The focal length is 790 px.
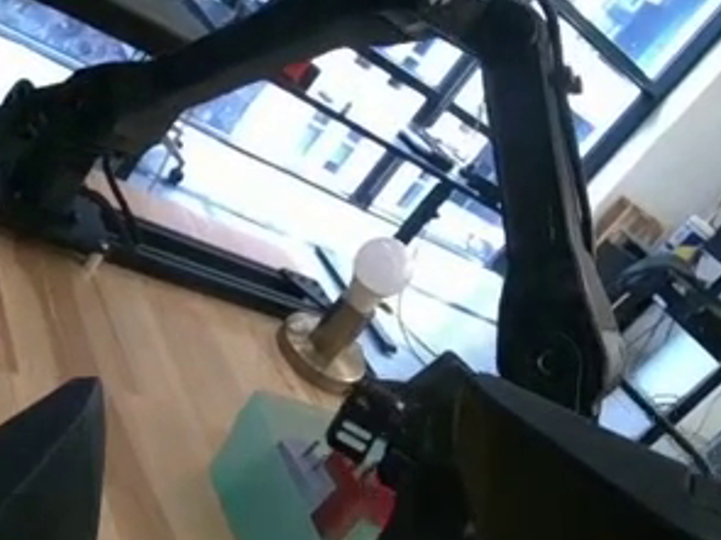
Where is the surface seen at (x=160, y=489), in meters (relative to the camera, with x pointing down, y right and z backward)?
(0.146, -0.133, -0.512)

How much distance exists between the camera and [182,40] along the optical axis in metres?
1.010

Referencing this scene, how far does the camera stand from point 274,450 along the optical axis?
1.768 ft

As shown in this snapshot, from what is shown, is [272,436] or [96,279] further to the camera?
[96,279]

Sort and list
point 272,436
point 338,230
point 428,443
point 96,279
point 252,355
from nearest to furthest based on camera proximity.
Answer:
point 428,443
point 272,436
point 96,279
point 252,355
point 338,230

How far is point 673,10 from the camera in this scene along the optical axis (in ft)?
13.510

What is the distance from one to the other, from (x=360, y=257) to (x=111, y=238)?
0.251m

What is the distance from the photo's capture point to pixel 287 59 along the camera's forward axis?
0.560 metres

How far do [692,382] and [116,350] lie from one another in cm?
288.8

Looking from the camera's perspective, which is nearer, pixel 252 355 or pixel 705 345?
pixel 252 355

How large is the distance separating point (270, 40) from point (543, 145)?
0.204 metres

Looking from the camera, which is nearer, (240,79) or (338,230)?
(240,79)

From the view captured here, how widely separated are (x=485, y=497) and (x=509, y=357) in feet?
1.182

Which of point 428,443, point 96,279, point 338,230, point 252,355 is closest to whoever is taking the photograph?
point 428,443

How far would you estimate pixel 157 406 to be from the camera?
1.912 ft

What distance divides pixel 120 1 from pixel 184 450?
0.630 m

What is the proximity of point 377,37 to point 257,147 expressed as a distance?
3.173 metres

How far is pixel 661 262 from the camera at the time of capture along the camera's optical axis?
306.6cm

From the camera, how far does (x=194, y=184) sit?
3.394 meters

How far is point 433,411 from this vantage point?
0.475m

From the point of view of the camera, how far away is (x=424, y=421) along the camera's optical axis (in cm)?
49.1

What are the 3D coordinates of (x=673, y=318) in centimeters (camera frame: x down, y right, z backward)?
(17.4, 108.3, -303.2)

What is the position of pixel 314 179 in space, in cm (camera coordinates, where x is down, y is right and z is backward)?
(-43.0, -23.4, -380.3)
